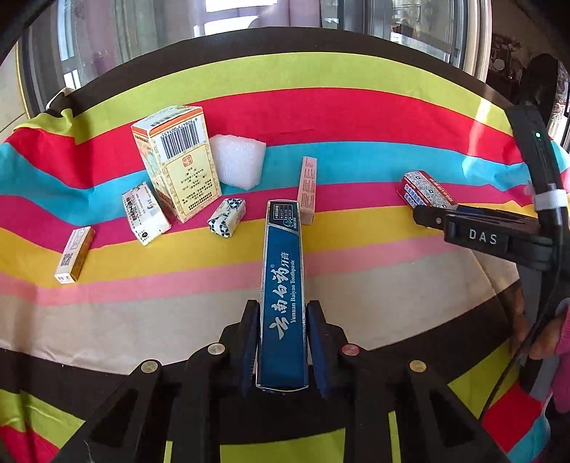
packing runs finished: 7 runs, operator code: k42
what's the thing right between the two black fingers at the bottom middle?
a long blue toothpaste box
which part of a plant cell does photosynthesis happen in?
the chloroplast
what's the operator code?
the operator code is k42.
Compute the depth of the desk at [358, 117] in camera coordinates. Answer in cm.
23.0cm
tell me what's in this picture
several small boxes and a white block are spread over a colorful striped cloth, with black gripper fingers around a long blue box in front.
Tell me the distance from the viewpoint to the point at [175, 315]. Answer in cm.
13.9cm
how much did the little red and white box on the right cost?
can't tell from the photo
